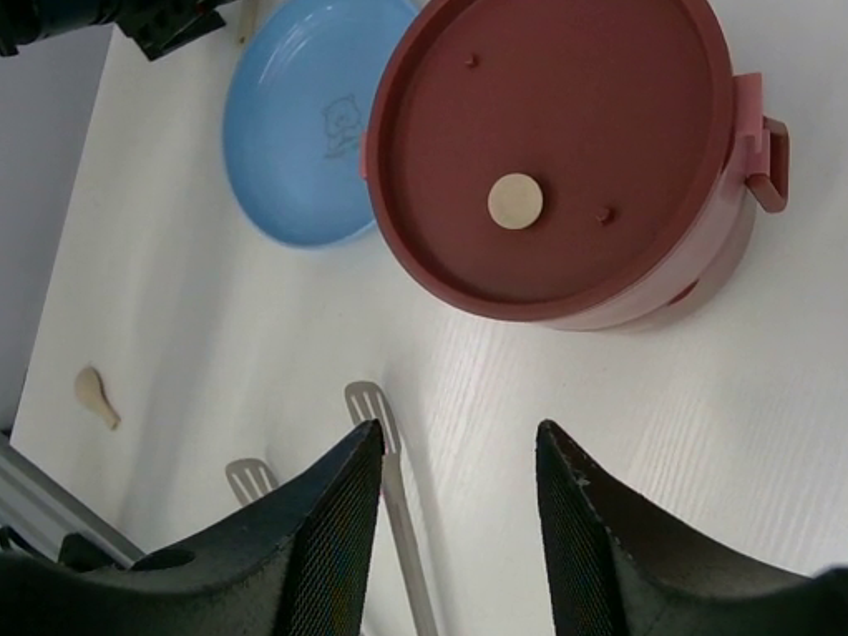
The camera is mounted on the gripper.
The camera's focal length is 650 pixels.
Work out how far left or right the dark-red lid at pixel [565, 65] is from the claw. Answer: Right 40 mm
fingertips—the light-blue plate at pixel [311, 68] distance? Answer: 436 mm
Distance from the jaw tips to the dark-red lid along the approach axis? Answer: 157 mm
